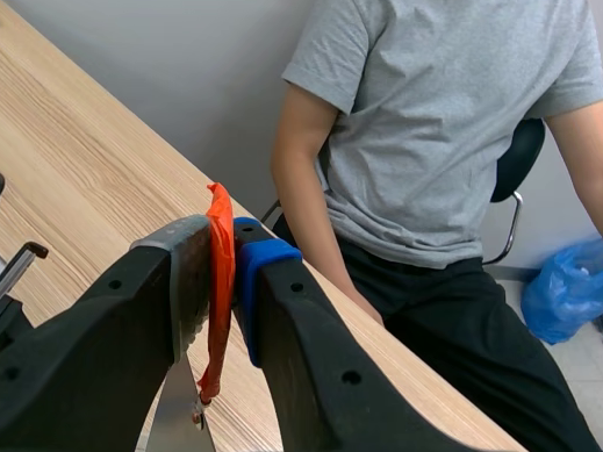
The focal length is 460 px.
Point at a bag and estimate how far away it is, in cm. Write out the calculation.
Position in the image: (575, 287)
Edges: (548, 260), (593, 320)
Size in the image = sqrt((593 - 548)**2 + (320 - 260)**2) = 75 px
Real size ~ 25.1 cm
Depth = focal length * real size / size in the image = 460 * 25.1 / 75 = 153.9 cm
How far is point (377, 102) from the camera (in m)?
0.733
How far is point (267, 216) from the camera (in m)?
1.156
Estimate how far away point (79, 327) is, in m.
0.072
